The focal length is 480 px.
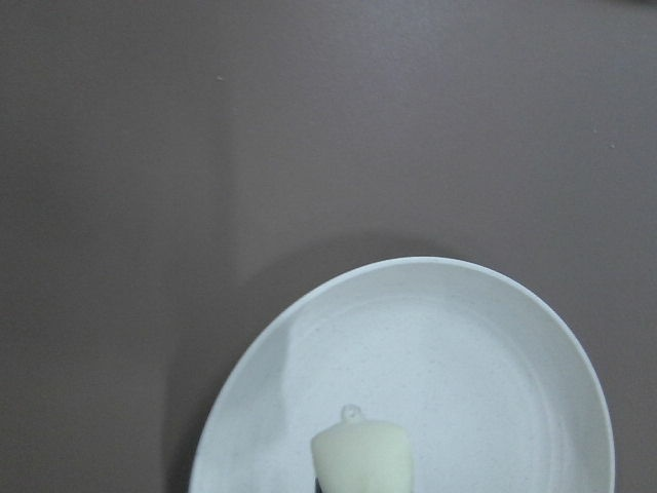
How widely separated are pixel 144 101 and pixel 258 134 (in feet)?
0.175

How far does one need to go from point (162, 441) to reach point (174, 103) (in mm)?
153

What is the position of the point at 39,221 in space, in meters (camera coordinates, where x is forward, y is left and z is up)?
(0.206, 0.125, 0.012)

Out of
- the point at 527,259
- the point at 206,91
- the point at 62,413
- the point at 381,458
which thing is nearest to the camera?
the point at 381,458

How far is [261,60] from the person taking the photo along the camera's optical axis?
233mm

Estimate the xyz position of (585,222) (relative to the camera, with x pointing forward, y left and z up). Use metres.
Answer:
(0.269, -0.145, 0.015)

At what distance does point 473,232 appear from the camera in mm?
252

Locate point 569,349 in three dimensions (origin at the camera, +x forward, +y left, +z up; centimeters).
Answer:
(23.7, -11.9, -5.0)

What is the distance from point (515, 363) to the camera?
0.800 ft

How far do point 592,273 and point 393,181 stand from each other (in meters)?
0.127

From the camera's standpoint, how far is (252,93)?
23.0cm

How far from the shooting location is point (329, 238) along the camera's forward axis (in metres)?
0.234

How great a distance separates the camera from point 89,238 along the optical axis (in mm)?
210

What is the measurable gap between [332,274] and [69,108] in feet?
0.462

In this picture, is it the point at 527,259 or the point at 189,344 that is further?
the point at 527,259

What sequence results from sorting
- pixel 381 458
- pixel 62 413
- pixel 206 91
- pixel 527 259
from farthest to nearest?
pixel 527 259, pixel 206 91, pixel 62 413, pixel 381 458

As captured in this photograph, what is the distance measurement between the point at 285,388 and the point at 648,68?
28.2 centimetres

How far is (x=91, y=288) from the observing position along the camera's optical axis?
20.9 cm

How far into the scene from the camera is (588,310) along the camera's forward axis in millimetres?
266

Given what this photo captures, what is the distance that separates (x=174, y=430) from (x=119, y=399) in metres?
0.028

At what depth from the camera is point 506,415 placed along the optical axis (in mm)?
244

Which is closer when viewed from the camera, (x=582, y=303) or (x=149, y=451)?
(x=149, y=451)

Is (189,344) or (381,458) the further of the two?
(189,344)
